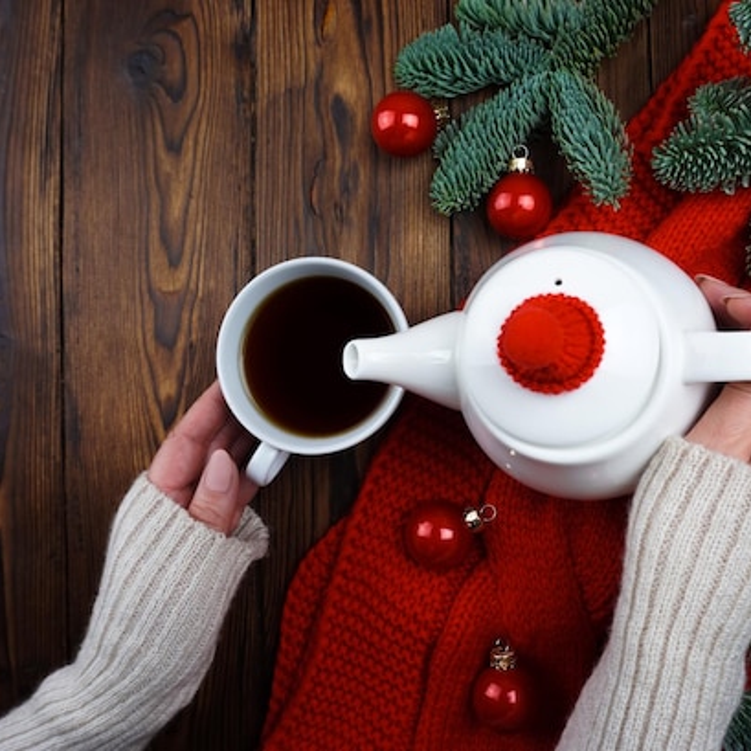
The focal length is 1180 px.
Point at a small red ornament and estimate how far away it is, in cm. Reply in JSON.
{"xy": [518, 201], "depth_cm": 64.9}
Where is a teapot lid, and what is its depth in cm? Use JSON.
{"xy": [560, 347], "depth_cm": 48.3}
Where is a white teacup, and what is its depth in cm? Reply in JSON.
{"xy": [303, 360], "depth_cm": 65.6}
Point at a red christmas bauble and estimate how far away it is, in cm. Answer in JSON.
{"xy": [504, 693], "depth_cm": 64.7}
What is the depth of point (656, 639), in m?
0.560
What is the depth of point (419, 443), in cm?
67.4
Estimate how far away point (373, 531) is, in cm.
67.4
